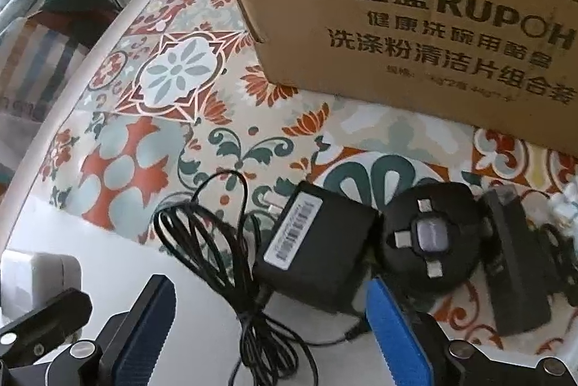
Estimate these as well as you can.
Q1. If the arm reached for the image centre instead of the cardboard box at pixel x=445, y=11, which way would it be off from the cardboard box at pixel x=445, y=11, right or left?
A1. left

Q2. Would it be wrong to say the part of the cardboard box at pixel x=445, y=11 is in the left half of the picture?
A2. yes

